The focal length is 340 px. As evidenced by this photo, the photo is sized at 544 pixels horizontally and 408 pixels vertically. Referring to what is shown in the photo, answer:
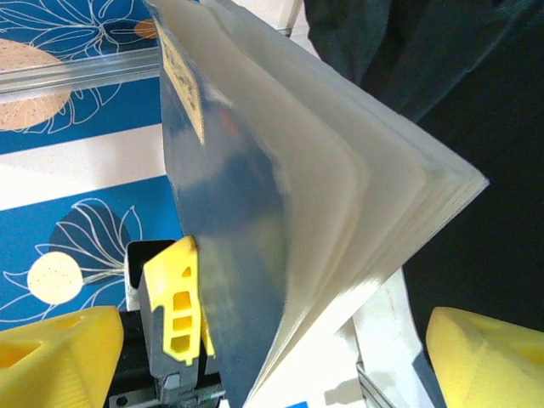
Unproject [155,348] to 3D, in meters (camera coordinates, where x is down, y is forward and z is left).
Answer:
(0.073, 0.168, 0.058)

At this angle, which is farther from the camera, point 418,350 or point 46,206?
point 46,206

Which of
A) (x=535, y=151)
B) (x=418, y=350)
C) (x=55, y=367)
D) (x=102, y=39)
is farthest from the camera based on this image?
(x=102, y=39)

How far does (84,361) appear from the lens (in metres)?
0.077

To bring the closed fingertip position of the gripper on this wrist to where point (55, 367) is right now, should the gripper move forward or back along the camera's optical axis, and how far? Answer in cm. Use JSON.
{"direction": "back", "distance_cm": 2.7}

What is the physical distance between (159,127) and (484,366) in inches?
27.99

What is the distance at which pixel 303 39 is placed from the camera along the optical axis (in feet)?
1.979

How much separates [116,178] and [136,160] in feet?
0.178

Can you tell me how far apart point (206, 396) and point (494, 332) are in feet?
0.560

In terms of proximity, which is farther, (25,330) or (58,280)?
(58,280)

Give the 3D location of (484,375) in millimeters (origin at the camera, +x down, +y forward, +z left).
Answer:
(37, 71, -46)

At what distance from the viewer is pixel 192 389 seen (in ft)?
0.603

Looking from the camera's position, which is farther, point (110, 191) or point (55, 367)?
point (110, 191)

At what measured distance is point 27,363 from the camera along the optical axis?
2.45 inches

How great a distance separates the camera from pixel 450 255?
245 mm

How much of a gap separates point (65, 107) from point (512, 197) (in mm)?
753

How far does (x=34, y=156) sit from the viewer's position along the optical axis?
65.4cm

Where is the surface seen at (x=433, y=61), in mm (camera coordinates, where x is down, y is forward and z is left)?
(-85, 197, -97)

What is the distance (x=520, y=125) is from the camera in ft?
0.571

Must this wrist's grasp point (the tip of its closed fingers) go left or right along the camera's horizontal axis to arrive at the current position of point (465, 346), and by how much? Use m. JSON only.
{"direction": "right", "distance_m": 0.044}

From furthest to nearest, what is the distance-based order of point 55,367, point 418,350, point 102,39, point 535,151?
point 102,39, point 418,350, point 535,151, point 55,367

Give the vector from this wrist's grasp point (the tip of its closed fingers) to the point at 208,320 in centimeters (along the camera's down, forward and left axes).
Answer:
(2.6, 7.7, 3.3)

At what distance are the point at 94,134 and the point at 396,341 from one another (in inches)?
26.44

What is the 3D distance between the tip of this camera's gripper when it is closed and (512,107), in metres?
0.172

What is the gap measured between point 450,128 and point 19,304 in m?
0.779

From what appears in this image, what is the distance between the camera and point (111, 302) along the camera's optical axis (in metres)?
0.666

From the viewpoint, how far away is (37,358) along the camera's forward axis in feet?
0.209
